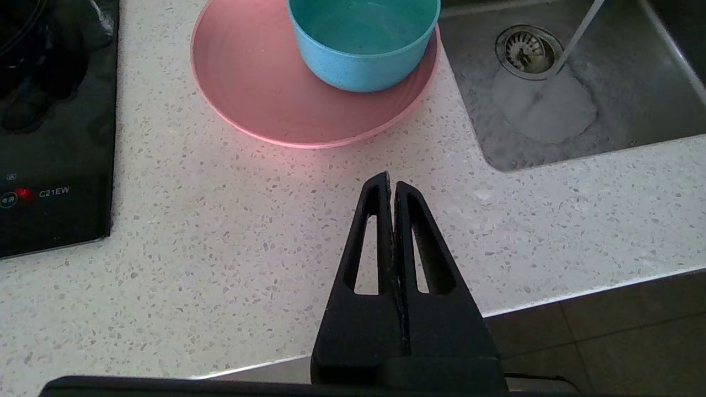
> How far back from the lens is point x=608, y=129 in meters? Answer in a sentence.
From the look of it, point x=608, y=129 is 0.300 m from the camera.
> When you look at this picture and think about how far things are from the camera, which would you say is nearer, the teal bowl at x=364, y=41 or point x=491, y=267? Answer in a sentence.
Between point x=491, y=267 and the teal bowl at x=364, y=41, the nearer to the camera turns out to be point x=491, y=267.
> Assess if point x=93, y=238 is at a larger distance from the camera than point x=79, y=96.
No.
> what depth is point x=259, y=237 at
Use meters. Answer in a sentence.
The range from the camera to point x=259, y=237 is 0.266 m.
